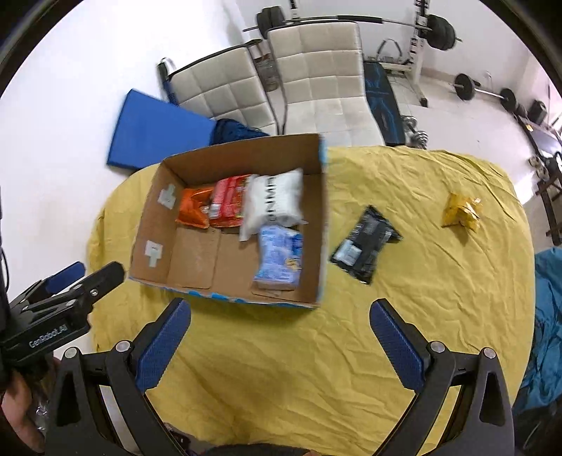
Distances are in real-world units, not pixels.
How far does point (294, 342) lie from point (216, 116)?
0.933 m

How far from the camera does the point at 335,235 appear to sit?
1.183ft

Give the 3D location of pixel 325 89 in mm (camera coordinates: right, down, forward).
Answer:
(220, -693, 823)

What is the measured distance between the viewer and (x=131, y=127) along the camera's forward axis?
1.702ft

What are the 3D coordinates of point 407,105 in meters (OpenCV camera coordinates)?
(1.008, -1.049, 1.240)

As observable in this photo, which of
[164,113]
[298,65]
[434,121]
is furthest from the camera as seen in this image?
[434,121]

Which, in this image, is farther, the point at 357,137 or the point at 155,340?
the point at 357,137

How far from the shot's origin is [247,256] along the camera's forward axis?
15.04 inches

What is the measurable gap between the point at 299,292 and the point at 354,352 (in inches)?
5.32

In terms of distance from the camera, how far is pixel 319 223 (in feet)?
1.195

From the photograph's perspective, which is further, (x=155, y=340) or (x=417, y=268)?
(x=417, y=268)

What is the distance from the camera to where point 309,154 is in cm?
34.5

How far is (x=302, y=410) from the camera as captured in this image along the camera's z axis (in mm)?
280

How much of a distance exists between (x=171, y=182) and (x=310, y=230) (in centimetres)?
30.9

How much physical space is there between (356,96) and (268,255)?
0.949 meters

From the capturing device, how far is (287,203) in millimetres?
327

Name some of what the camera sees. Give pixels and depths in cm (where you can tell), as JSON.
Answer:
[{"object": "teal cloth", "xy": [548, 315]}, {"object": "black packet", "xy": [365, 241], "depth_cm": 33.5}, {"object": "red packet", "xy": [228, 201], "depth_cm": 37.6}, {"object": "light blue pack", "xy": [279, 257], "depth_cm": 32.0}, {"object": "orange packet", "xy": [191, 210], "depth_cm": 38.7}, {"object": "small yellow packet", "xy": [460, 211], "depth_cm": 28.3}]

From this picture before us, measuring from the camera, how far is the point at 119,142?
1.625ft
